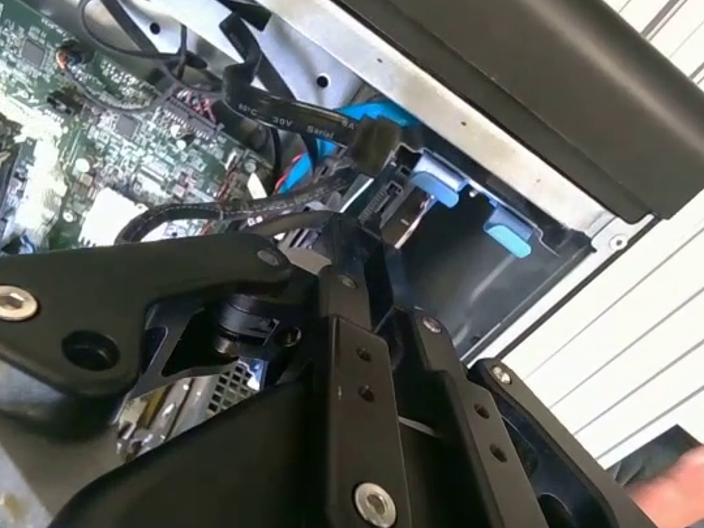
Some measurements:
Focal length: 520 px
| the blue plug @ (434, 183) depth estimate | 15.9 cm |
| the spot at pixel (116, 458) depth | 6.9 cm |
| closer one (the spot at pixel (29, 434), the spot at pixel (696, 519)) | The spot at pixel (29, 434) |
| the spot at pixel (351, 506) camera depth | 6.4 cm |
